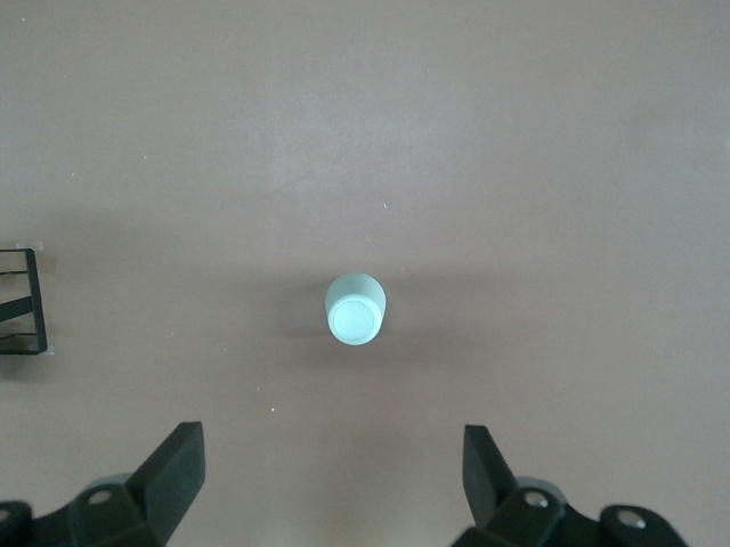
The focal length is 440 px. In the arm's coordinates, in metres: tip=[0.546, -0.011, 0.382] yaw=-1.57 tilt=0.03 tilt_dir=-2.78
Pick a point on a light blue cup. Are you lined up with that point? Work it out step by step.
Light blue cup: pixel (356, 296)
Where the gripper would land: (352, 289)
Gap right in the picture ≈ 0.005 m
Gap up in the picture ≈ -0.005 m
Picture right, in the arm's axes = (cos(yaw), sin(yaw)) = (cos(-1.57), sin(-1.57)) = (0.001, -1.000)
Picture up, in the arm's axes = (-sin(yaw), cos(yaw)) = (1.000, 0.001)
Move = gap right × picture right + gap up × picture up = 0.005 × (0.001, -1.000) + (-0.005) × (1.000, 0.001) = (-0.005, -0.005) m
New position = tip + move = (0.546, -0.011) + (-0.005, -0.005) = (0.541, -0.016) m
Distance to move = √((-0.005)² + (-0.005)²) = 0.007 m
Lined up (within 0.02 m)? 0.007 < 0.02, so yes
